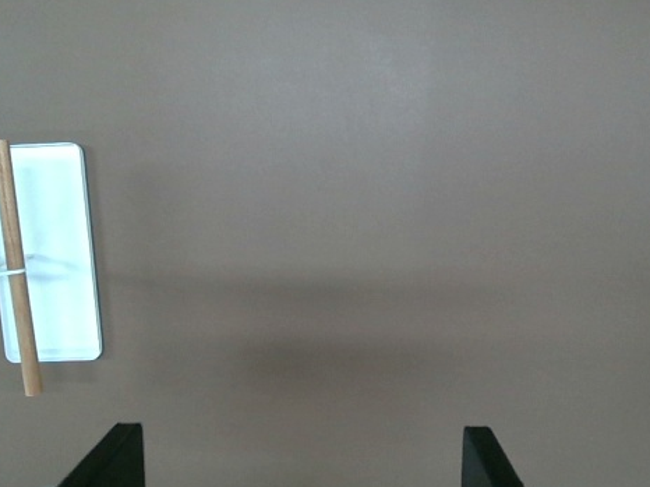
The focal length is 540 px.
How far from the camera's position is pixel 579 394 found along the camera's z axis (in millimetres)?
605

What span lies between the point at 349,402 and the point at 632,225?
36.6 centimetres

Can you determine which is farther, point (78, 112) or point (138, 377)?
point (138, 377)

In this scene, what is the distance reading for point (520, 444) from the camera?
61.7 centimetres

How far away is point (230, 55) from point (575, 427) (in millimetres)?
560

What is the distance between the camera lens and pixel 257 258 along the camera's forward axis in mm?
589

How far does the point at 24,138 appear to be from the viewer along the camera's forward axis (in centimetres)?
57.5

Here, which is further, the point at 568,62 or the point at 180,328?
the point at 180,328

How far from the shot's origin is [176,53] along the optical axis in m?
0.55

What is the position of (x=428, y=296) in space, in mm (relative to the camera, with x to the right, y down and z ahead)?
(114, 58, 591)

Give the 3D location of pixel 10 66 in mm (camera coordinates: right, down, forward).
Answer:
(-326, -184, 562)

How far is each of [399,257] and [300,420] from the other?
8.61 inches

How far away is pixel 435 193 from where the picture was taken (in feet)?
1.87

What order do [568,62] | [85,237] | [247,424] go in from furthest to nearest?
[247,424] → [85,237] → [568,62]

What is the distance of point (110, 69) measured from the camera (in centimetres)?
55.9

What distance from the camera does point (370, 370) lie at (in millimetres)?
607

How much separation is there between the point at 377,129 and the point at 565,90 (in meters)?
0.20

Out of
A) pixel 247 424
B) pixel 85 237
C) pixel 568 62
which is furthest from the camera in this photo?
pixel 247 424

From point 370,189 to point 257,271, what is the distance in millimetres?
151

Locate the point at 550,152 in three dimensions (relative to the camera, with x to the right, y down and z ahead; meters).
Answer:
(0.238, -0.096, 0.560)

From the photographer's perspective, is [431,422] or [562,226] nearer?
[562,226]

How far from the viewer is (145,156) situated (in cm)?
57.4

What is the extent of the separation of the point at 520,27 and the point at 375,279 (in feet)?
0.99
